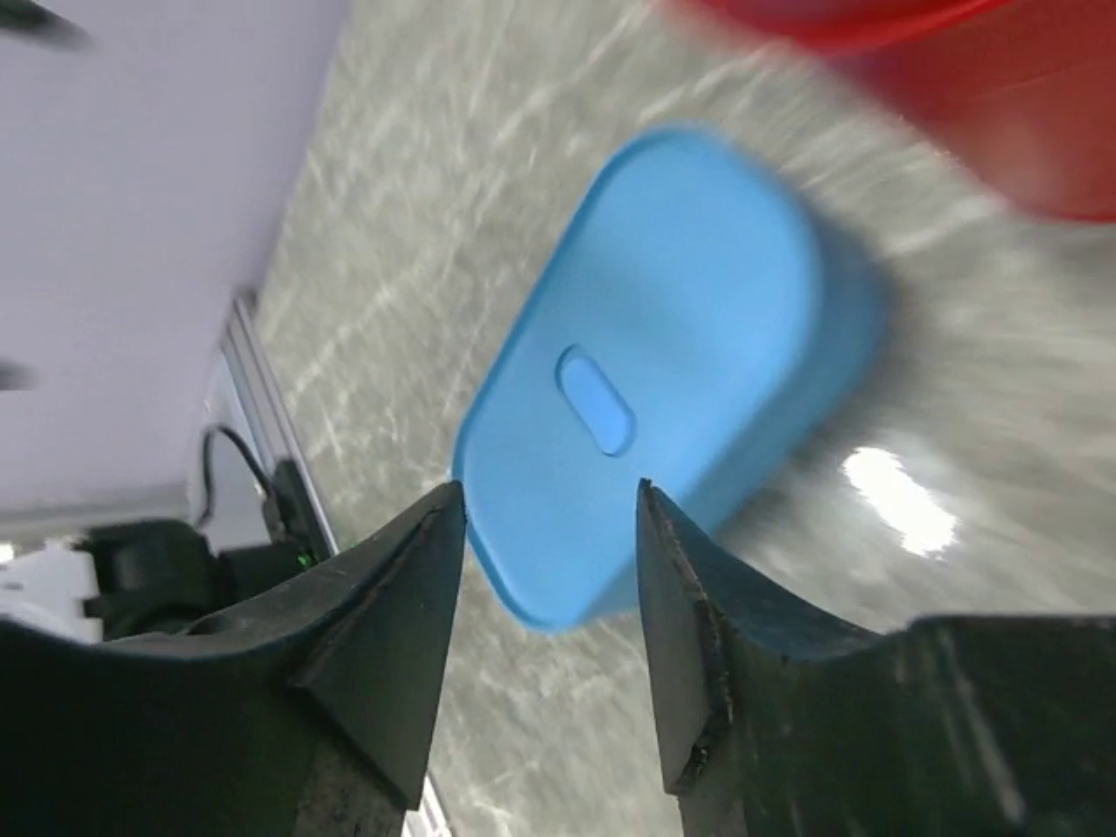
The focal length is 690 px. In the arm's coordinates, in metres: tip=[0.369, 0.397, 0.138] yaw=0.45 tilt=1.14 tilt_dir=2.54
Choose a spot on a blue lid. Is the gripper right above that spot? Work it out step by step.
Blue lid: pixel (668, 318)
Going straight down, the gripper lands at: (823, 476)
Gap right in the image: about -0.025 m
Gap up in the image: about 0.051 m
Image right, in the arm's axes = (cos(yaw), sin(yaw)) = (cos(0.45), sin(0.45)) = (0.900, 0.435)
Image up, in the arm's axes = (-sin(yaw), cos(yaw)) = (-0.435, 0.900)
Move = gap right * image right + gap up * image up = -0.025 * (0.900, 0.435) + 0.051 * (-0.435, 0.900) = (-0.045, 0.035) m
New position = tip + move = (0.369, 0.397) + (-0.045, 0.035) = (0.324, 0.432) m
Length of the move = sqrt((-0.045)^2 + 0.035^2) = 0.057 m
Lined up (within 0.02 m)? 0.057 >= 0.02, so no
